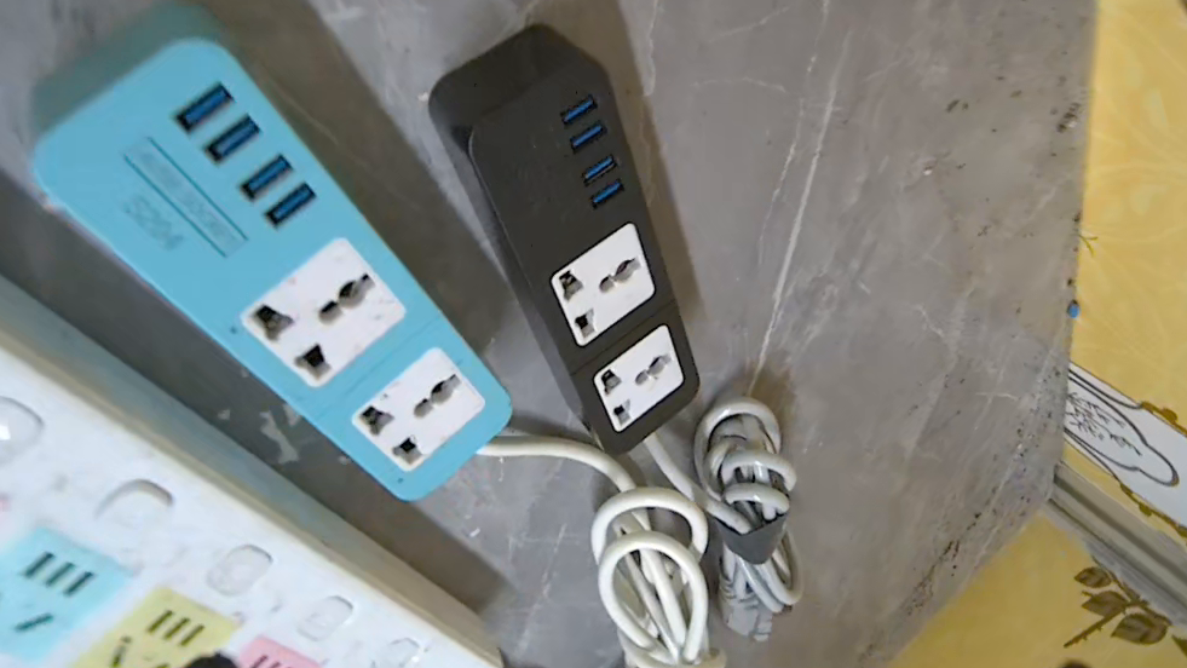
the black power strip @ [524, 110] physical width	5 centimeters
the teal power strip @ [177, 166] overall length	16 centimeters
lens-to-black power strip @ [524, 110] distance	23 centimeters
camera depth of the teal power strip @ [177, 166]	19 centimeters
